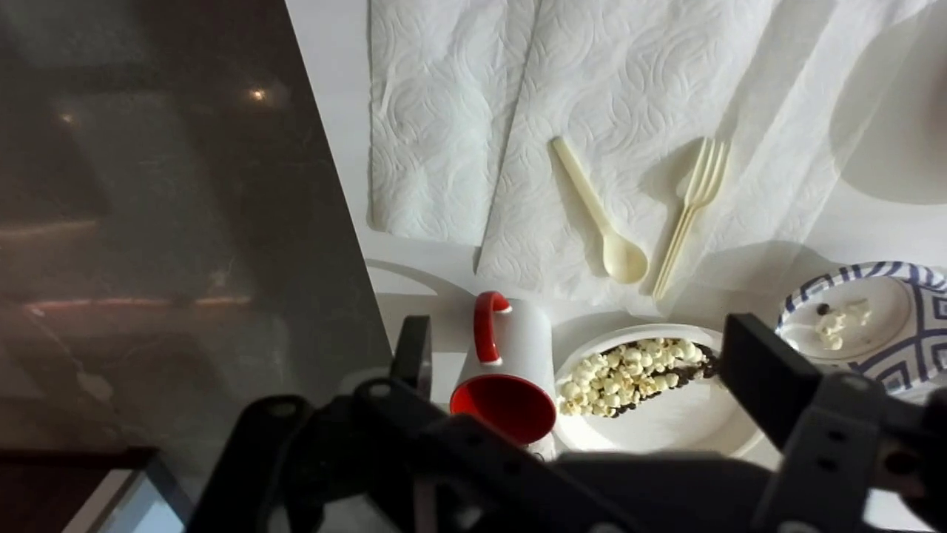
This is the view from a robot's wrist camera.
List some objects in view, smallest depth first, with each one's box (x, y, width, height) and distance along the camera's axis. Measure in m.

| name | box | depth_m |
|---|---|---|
| white paper towel | [478, 0, 452, 313] | 0.387 |
| white paper towel | [371, 0, 168, 246] | 0.402 |
| plastic fork | [653, 138, 76, 162] | 0.409 |
| red and white mug | [450, 292, 106, 154] | 0.454 |
| popcorn | [845, 299, 27, 27] | 0.457 |
| blue patterned plate | [776, 261, 171, 131] | 0.464 |
| plastic spoon | [551, 137, 97, 147] | 0.464 |
| popcorn | [816, 309, 30, 42] | 0.466 |
| white oval plate | [553, 324, 210, 133] | 0.565 |

